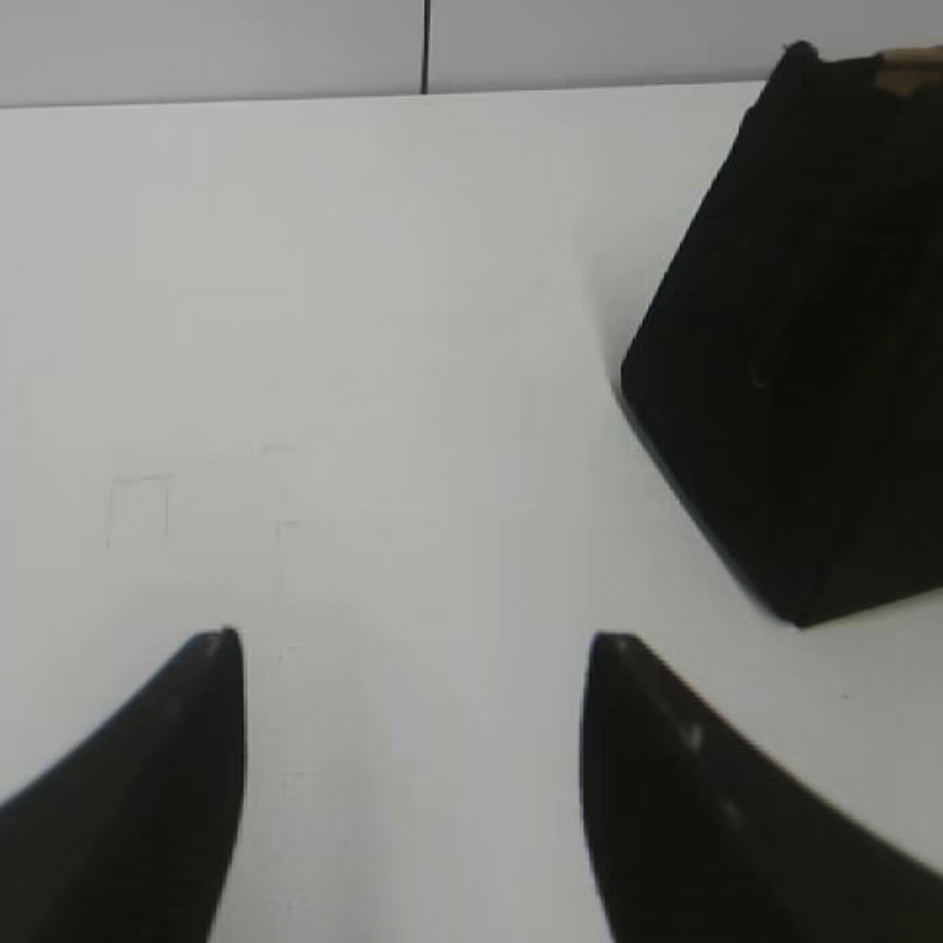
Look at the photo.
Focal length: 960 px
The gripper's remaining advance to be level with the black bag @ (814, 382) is 0.26 m.
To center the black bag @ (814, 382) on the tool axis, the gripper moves 0.16 m to the right and 0.04 m down.
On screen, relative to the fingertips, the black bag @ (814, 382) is higher.
